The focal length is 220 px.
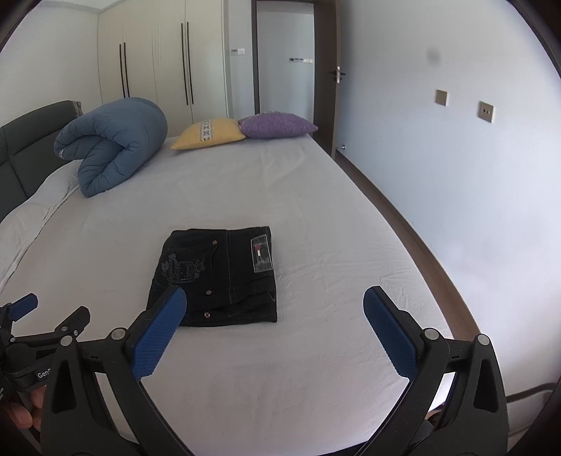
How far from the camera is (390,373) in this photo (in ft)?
0.850

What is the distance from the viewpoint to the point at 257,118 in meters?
1.179

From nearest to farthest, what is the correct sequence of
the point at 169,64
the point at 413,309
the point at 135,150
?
the point at 413,309 → the point at 135,150 → the point at 169,64

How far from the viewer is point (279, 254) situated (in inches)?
19.00

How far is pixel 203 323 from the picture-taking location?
33.9 cm

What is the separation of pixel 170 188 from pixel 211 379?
73.6 centimetres

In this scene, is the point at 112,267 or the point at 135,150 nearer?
the point at 112,267

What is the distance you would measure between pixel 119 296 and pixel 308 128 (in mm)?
1190

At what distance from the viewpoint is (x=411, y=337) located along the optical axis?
0.221ft

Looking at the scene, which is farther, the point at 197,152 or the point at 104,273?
the point at 197,152

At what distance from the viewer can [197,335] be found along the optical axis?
326 mm

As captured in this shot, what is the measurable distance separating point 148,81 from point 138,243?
253.2 cm

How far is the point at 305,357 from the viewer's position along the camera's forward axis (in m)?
0.298

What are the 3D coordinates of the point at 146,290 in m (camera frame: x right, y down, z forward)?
(-0.291, 0.141, 0.404)

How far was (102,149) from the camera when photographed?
2.616 feet

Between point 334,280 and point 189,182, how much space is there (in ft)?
2.263

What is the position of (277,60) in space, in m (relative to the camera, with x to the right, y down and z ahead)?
(-0.014, -2.361, 2.457)
